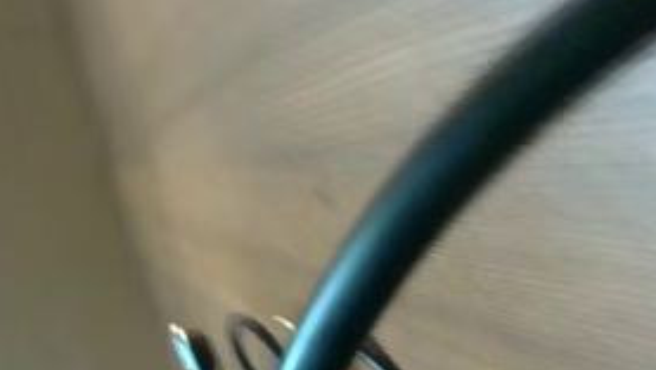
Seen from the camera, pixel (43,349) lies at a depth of 0.856 meters.
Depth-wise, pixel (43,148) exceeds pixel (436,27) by 0.639 meters.
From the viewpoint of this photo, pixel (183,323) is 0.693 meters away.
